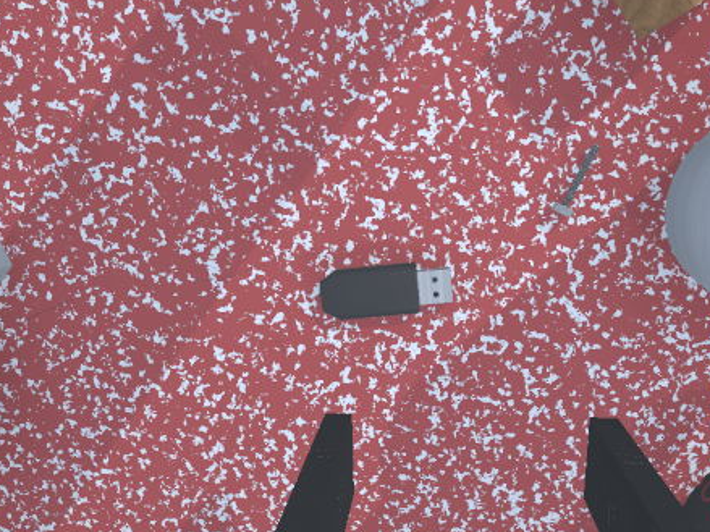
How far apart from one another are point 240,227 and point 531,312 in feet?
0.360

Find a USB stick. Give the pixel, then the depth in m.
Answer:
[384,290], 0.198 m

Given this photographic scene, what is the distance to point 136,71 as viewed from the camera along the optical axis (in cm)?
20.5

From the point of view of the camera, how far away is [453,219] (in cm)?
19.9

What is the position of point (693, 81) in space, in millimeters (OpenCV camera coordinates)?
(112, -61, 182)

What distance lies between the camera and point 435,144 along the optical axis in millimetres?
196

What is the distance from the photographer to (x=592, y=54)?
7.28 inches

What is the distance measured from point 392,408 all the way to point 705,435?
119mm

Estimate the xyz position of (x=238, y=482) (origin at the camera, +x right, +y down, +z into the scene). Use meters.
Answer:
(-0.046, 0.087, 0.227)

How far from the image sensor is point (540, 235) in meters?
0.196

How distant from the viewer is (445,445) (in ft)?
0.701

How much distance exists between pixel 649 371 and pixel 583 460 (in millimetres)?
42

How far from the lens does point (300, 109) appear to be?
0.200 m

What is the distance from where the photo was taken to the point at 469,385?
0.209m

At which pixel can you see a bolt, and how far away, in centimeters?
(576, 181), 18.7 centimeters
